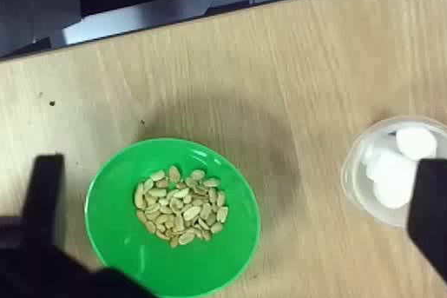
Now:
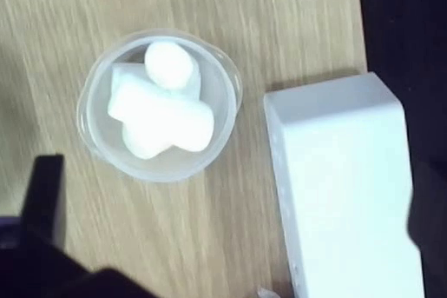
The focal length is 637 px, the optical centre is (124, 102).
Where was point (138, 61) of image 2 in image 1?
[390, 138]
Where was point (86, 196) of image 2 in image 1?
[334, 231]
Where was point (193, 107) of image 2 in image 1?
hidden
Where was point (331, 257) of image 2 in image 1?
out of view
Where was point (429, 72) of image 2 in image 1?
out of view
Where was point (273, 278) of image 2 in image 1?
out of view
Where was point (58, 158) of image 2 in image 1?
on the gripper
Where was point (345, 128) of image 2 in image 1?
out of view
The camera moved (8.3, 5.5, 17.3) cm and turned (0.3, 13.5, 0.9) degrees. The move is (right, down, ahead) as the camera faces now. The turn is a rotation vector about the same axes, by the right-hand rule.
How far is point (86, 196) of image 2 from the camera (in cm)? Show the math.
In image 1: (334, 231)
Lens distortion: small
Without the rotation = (334, 231) rotated by (-0.3, -13.5, -0.9) degrees = (179, 226)
Parallax in x = 179 - 86 = 93 px
Pixels from centre = 179 - 124 = 55 px
Depth = (focal length * move right - pixels from centre * move ahead) / parallax = (637 * 8.3 - 55 * 17.3) / 93 = (5287.1 - 951.5) / 93 = 4335.6 / 93 = 46.6 cm
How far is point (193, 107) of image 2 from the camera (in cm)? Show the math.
In image 1: hidden, so can't triangulate
Estimated depth ~ 38.4 cm
